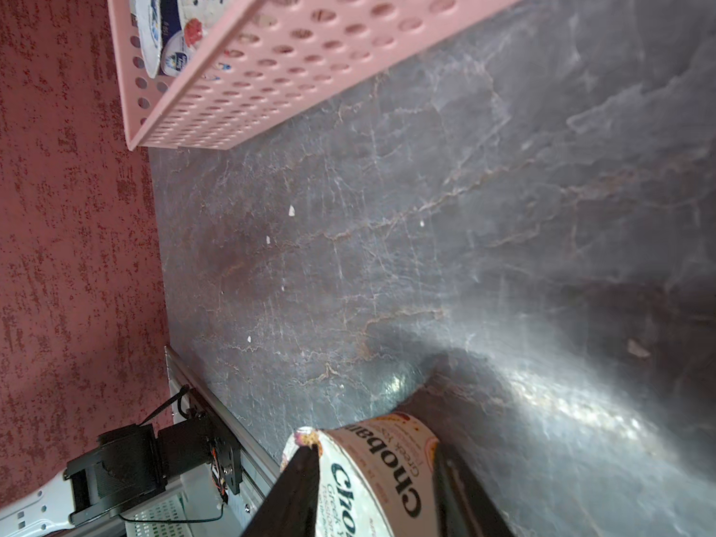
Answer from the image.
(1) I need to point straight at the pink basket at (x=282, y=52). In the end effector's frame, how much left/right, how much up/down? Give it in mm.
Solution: left 40 and up 108
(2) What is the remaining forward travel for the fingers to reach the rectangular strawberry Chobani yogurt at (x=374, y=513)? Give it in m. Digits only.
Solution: 0.01
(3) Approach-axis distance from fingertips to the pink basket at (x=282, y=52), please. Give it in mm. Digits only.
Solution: 104
